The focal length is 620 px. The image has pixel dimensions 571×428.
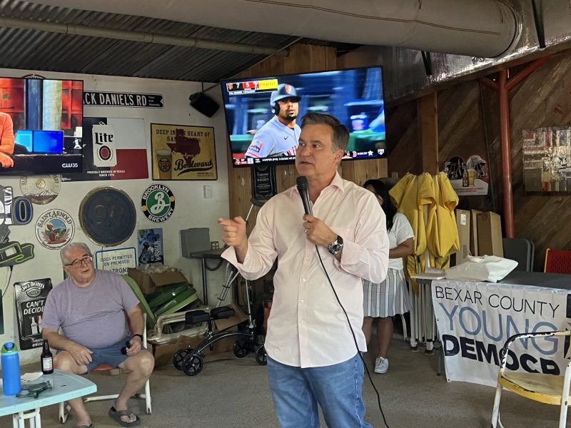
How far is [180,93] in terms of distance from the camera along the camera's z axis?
7.06 meters

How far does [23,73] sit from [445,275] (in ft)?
14.4

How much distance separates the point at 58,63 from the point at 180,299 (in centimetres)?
261

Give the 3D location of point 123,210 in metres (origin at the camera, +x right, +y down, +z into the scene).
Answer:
(-1.73, -0.04, 6.61)

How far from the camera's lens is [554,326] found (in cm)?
389

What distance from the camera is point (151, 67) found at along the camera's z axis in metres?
6.50

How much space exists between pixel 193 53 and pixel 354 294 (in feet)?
15.2

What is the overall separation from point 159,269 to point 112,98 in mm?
1874

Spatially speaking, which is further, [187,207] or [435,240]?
[187,207]

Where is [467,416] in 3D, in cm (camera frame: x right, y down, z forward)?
(115, 128, 392)

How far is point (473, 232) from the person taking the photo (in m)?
5.64

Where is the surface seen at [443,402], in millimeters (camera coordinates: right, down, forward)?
(1064, 1270, 4168)

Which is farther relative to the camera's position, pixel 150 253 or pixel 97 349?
pixel 150 253

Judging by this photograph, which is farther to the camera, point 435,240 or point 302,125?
point 435,240

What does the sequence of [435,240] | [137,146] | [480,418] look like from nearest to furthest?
[480,418] → [435,240] → [137,146]

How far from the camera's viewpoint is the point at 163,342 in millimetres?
5539

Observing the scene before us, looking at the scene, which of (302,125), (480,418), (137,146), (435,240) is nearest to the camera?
(302,125)

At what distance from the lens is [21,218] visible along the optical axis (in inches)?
235

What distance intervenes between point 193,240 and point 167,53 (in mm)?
2068

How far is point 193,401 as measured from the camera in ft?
14.8

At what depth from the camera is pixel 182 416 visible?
166 inches

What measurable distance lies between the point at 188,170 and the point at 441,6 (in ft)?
12.0

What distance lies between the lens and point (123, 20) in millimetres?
5258
